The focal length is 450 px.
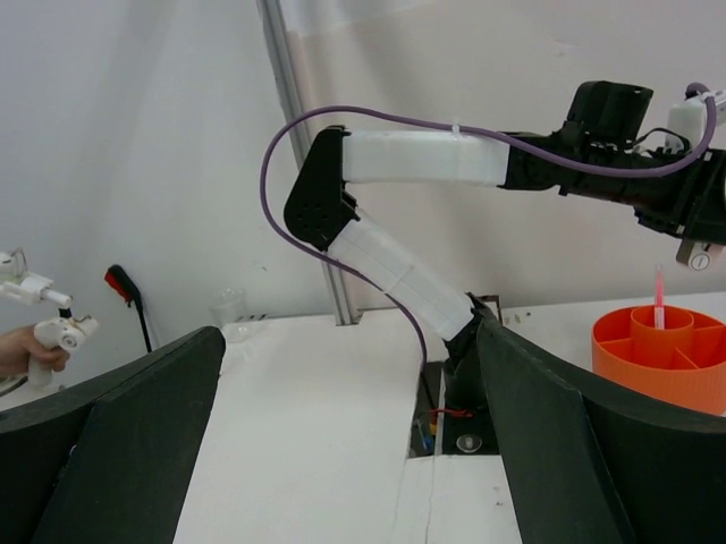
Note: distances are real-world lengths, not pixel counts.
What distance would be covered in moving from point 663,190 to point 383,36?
0.507 m

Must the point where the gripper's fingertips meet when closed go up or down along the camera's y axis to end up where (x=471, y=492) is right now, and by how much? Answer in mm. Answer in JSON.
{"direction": "down", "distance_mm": 218}

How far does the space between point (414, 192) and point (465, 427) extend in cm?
44.3

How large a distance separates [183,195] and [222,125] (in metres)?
0.189

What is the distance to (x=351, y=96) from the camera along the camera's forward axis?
0.802m

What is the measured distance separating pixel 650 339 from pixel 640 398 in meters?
0.504

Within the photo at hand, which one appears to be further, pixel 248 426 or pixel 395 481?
pixel 248 426

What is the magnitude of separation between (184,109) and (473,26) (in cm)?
57.2

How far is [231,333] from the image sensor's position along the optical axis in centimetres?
92.9

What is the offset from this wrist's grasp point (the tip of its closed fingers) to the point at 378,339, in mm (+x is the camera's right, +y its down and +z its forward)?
(30, 99, 682)

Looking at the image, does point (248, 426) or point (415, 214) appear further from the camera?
point (415, 214)

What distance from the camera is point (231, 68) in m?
0.842

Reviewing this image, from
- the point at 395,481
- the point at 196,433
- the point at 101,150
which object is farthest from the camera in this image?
the point at 101,150

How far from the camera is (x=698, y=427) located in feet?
0.201

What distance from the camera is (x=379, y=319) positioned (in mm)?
903

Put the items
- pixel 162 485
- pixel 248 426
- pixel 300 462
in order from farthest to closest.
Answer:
1. pixel 248 426
2. pixel 300 462
3. pixel 162 485

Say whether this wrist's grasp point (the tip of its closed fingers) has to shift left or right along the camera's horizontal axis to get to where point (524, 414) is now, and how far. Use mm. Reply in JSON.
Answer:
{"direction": "right", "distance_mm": 43}

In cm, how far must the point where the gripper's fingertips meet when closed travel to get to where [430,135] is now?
37.2

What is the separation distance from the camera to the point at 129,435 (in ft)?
0.298

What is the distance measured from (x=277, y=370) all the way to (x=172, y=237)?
44.2cm

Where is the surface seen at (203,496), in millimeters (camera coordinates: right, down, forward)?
(-203, 280, 560)

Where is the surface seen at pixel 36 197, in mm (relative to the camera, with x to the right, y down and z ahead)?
(-777, -184, 1049)

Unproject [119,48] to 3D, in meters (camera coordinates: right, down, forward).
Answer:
(-0.484, -0.449, 0.875)

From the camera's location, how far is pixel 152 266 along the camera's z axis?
42.08 inches

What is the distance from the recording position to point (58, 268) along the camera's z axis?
3.687ft

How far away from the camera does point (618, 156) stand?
46.9 cm

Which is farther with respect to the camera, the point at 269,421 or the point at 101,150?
the point at 101,150
